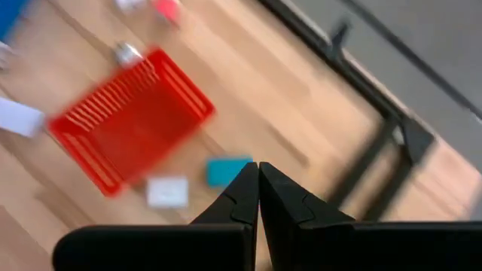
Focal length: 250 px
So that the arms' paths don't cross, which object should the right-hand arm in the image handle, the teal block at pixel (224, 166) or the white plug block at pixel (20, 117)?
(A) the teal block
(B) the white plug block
A

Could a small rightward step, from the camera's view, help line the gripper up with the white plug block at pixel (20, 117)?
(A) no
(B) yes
A

